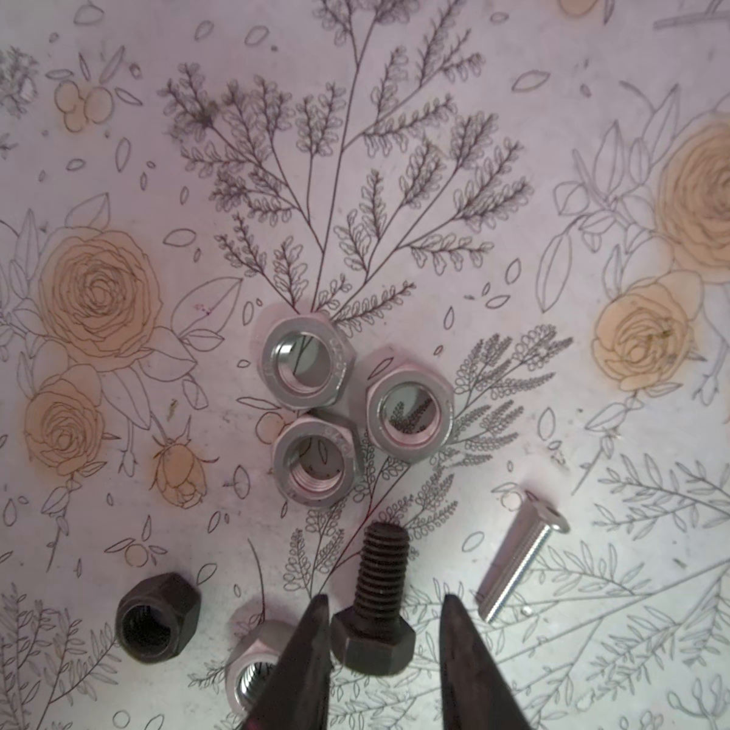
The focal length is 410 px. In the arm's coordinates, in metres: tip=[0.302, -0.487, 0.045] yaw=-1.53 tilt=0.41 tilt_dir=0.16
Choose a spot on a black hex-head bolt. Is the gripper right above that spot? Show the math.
Black hex-head bolt: pixel (382, 568)
Where the gripper would land: (395, 570)
Gap right in the image ~ -0.003 m
Gap up in the image ~ 0.000 m
Image right, in the arm's axes = (cos(yaw), sin(yaw)) = (cos(-1.53), sin(-1.53)) = (0.041, -0.999)
Image up, in the arm's axes = (-sin(yaw), cos(yaw)) = (0.999, 0.041)
Move = gap right * image right + gap up * image up = -0.003 * (0.041, -0.999) + 0.000 * (0.999, 0.041) = (0.000, 0.003) m
Target = tip + move = (0.302, -0.487) + (0.000, 0.003) = (0.302, -0.484) m
Length of the move = sqrt(0.000**2 + 0.003**2) = 0.003 m
Lined up (within 0.02 m)? 0.003 < 0.02, so yes
